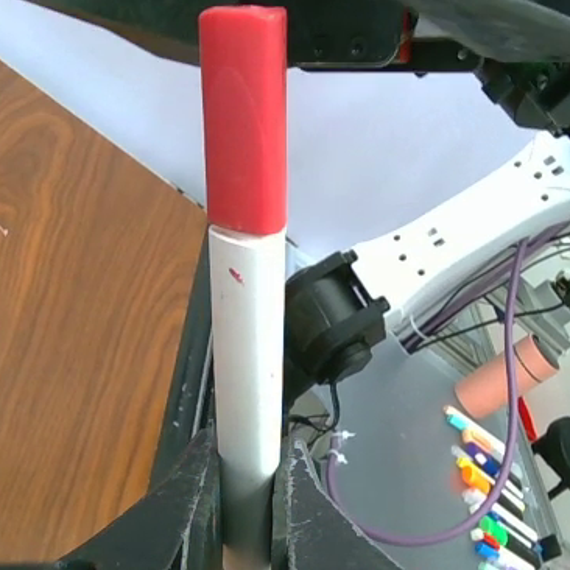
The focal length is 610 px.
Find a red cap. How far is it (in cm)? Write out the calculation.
Location: (242, 38)
Edges: (242, 7), (242, 231)
Span in the image = 231 - 7 = 224 px
Physical span ≈ 2.9 cm
Depth = focal length · physical span / span in the image = 610 · 2.9 / 224 = 7.9 cm
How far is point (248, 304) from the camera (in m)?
0.096
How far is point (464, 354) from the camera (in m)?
1.024
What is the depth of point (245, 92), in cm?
8.0
